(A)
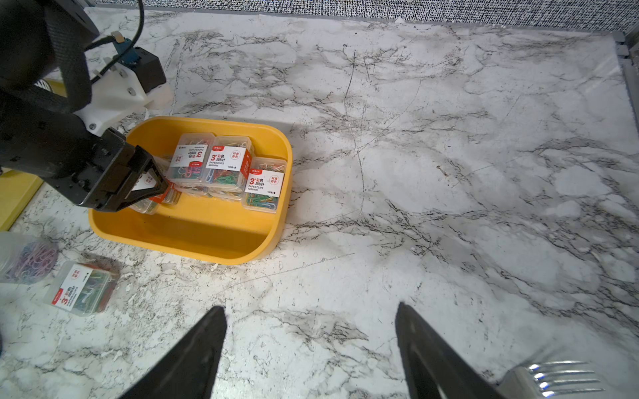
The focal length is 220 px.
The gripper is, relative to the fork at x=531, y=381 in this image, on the left.
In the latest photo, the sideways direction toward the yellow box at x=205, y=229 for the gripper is left.
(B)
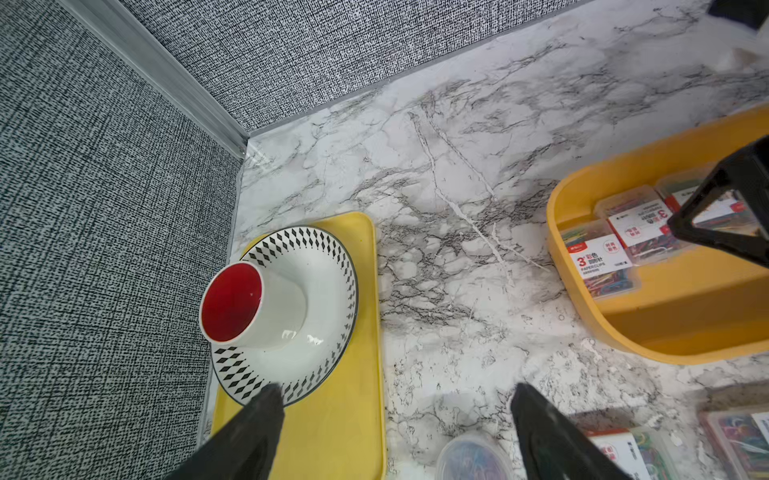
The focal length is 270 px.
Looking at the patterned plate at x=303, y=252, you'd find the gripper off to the right in this shot.
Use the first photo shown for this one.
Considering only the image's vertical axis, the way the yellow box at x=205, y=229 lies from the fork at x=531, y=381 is up.
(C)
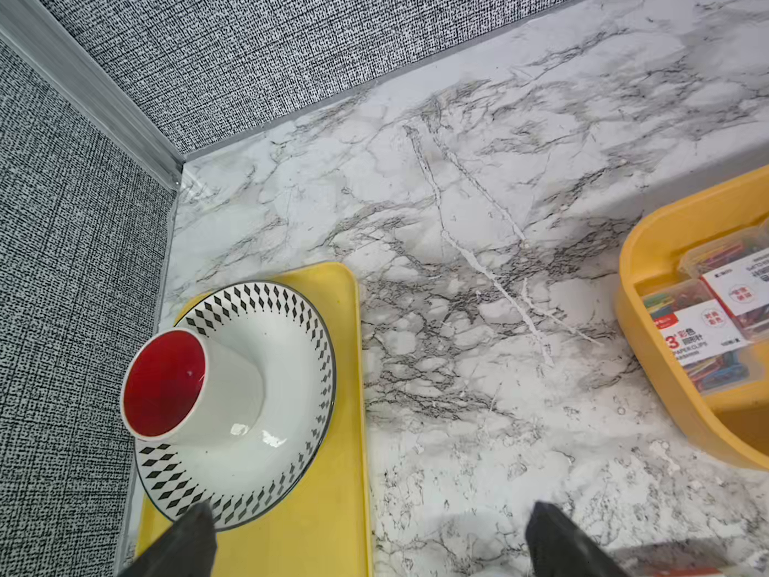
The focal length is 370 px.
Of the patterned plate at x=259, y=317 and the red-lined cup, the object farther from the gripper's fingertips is the patterned plate.
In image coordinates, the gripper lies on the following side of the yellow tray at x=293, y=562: right.
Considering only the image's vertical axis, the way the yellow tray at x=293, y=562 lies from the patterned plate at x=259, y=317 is down.
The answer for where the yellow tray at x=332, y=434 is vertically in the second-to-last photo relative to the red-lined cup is down.
